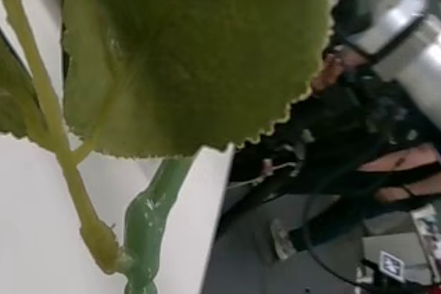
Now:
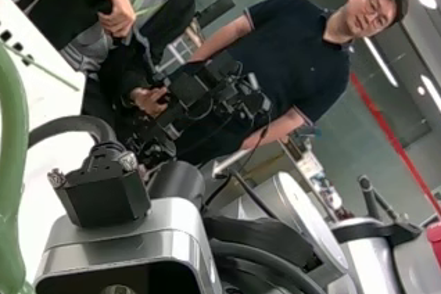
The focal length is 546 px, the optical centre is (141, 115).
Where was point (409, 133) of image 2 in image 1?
out of view
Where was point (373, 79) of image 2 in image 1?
out of view
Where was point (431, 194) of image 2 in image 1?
out of view
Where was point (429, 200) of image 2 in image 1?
out of view
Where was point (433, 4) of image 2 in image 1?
out of view
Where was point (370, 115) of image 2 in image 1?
out of view
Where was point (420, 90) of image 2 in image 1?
out of view
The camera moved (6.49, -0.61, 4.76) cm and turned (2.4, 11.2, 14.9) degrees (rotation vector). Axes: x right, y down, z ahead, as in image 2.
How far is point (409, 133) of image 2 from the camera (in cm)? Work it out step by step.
In image 1: out of view, so can't triangulate
Depth by eye ≈ 516.2 cm
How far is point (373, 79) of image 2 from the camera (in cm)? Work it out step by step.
In image 1: out of view, so can't triangulate
Depth by eye ≈ 508.0 cm
